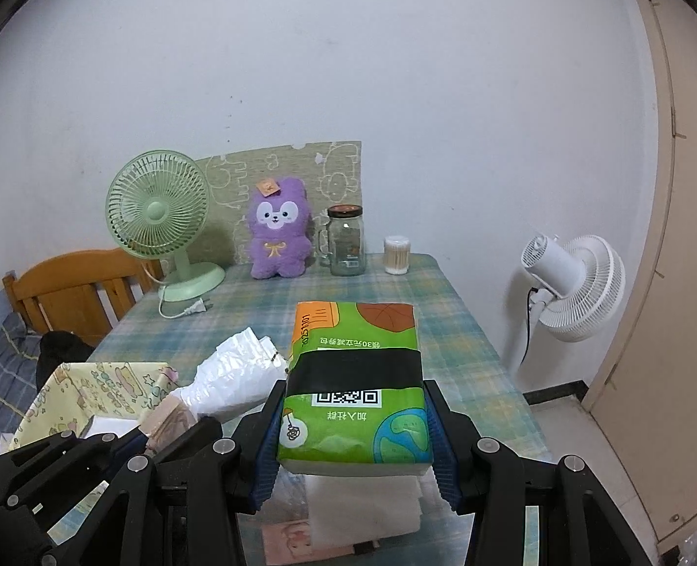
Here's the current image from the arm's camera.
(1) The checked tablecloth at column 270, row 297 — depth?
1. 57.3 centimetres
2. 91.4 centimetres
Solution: 1. 57.3 centimetres
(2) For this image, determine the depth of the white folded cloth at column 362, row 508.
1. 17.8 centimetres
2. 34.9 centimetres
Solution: 1. 17.8 centimetres
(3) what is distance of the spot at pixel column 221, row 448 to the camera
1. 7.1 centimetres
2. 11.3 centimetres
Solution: 1. 7.1 centimetres
